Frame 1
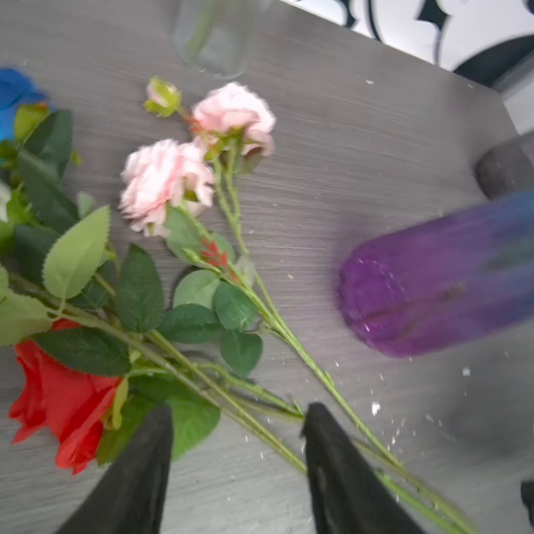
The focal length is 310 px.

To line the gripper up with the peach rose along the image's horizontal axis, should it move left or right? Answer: Left.
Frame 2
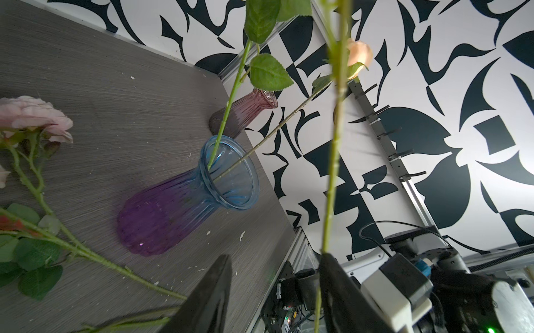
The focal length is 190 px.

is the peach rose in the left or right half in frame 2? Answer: Right.
